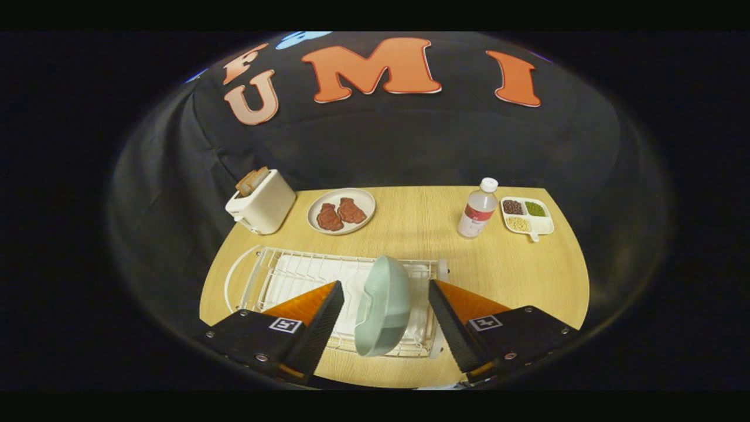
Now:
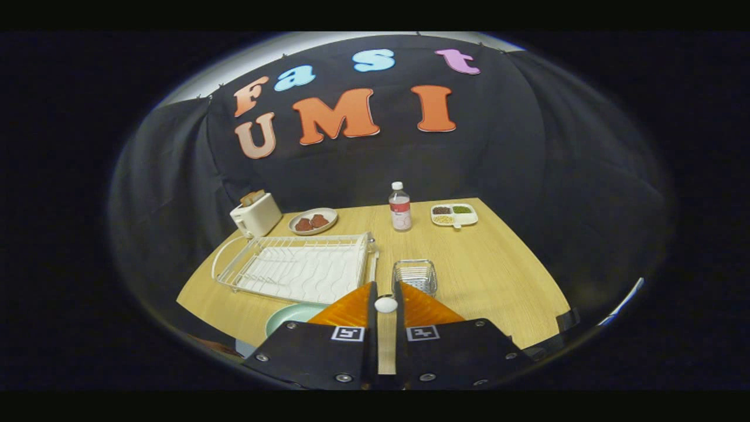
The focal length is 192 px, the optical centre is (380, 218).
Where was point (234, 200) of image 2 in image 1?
[234, 177]
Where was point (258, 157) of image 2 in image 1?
[257, 122]
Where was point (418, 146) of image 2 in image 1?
[493, 116]
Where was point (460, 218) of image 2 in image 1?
[536, 224]
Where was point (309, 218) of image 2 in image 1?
[335, 204]
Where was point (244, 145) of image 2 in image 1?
[237, 111]
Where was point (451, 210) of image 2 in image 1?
[524, 208]
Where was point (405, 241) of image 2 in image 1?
[473, 253]
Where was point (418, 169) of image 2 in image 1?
[488, 143]
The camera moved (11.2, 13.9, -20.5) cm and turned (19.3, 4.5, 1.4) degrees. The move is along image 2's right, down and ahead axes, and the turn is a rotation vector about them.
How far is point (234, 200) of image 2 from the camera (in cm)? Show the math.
Same point in image 1: (234, 177)
Lens distortion: too large to triangulate
Depth by eye ≈ 86.9 cm
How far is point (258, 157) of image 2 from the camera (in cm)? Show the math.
Same point in image 1: (257, 122)
Lens distortion: too large to triangulate
Depth by eye ≈ 74.3 cm
